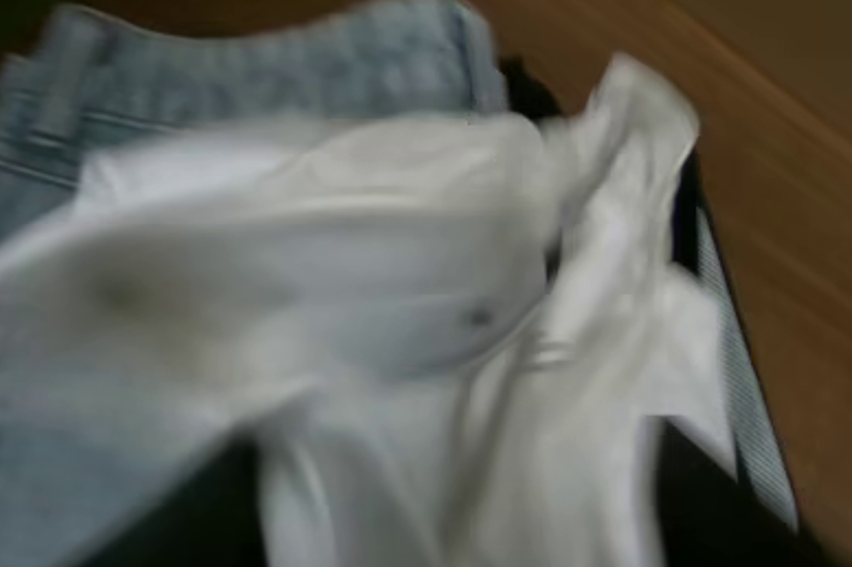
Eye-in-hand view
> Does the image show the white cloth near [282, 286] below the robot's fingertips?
no
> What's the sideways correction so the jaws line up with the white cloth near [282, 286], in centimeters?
left by 7.1
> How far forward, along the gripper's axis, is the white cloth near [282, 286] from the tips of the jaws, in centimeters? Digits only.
15.7
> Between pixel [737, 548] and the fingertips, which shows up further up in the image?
the fingertips
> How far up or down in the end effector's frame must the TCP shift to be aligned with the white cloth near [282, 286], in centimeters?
down by 7.6
